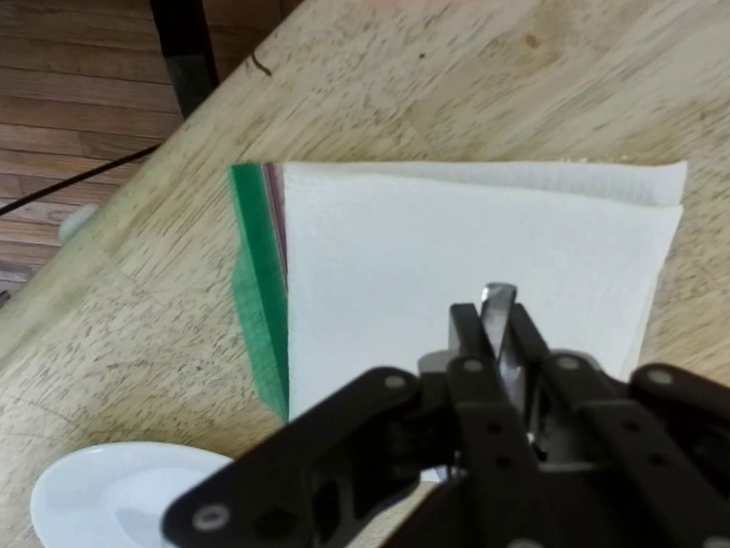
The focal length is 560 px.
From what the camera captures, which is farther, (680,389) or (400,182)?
(400,182)

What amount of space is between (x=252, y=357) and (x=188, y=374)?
0.035m

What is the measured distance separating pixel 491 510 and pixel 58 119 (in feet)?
4.489

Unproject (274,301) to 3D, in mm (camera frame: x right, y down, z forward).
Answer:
(-38, 12, 240)

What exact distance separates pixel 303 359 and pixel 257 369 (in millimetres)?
28

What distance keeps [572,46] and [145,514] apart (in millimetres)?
320

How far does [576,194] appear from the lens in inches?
7.83

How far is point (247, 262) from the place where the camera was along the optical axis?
0.232 m

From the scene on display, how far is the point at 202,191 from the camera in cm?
21.9

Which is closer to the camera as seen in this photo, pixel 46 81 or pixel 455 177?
pixel 455 177

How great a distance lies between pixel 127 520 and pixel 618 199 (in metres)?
0.313

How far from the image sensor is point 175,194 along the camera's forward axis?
0.222 m

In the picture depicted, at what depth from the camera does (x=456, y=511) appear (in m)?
0.085

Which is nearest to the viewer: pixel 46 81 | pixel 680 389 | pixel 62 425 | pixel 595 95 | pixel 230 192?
pixel 680 389

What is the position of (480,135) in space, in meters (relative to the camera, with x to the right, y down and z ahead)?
(0.041, -0.049, 0.196)

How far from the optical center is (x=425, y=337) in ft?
0.780

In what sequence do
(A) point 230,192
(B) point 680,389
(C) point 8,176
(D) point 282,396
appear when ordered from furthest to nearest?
(C) point 8,176 > (D) point 282,396 > (A) point 230,192 > (B) point 680,389

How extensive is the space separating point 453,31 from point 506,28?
0.017m

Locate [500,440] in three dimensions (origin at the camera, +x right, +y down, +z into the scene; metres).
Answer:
(0.023, 0.028, 0.093)

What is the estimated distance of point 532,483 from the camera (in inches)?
3.21

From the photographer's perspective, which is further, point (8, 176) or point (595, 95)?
point (8, 176)

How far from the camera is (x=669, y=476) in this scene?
8.2cm

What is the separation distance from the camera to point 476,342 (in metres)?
0.140
